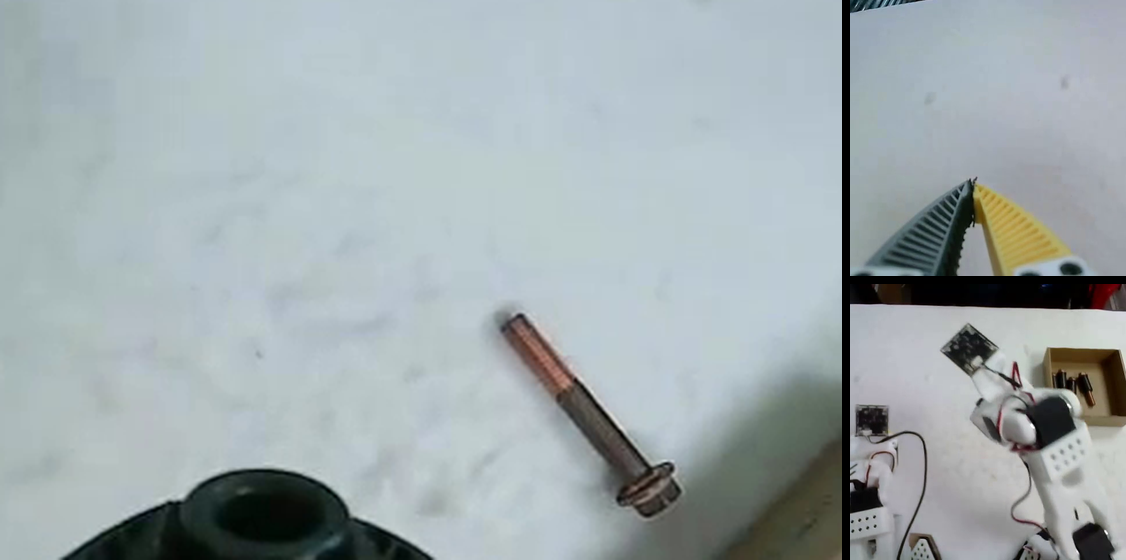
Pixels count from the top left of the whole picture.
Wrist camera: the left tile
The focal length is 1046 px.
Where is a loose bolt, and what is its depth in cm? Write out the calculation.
Location: (589, 411)
Edges: (515, 353), (667, 507)
Apparent span = sqrt((667 - 515)**2 + (507 - 353)**2) = 216 px
True span ~ 6.4 cm
Depth = focal length * true span / apparent span = 1046 * 6.4 / 216 = 31.0 cm
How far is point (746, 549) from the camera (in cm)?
31.7
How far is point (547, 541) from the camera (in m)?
0.321
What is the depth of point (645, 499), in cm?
31.6
